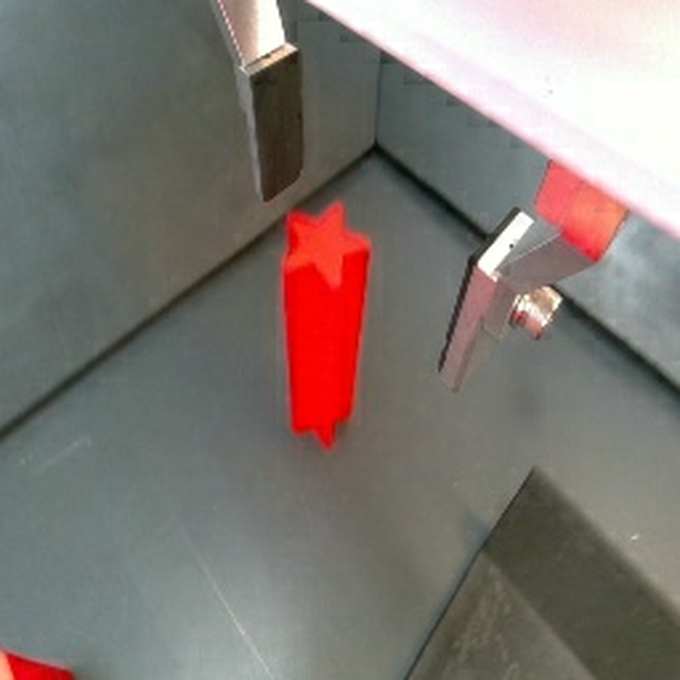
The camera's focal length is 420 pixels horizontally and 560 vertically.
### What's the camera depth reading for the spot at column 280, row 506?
Roughly 21.7 cm.

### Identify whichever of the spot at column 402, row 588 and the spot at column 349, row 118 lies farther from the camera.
I'd go with the spot at column 349, row 118.

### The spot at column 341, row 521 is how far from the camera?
That's 21.4 cm.

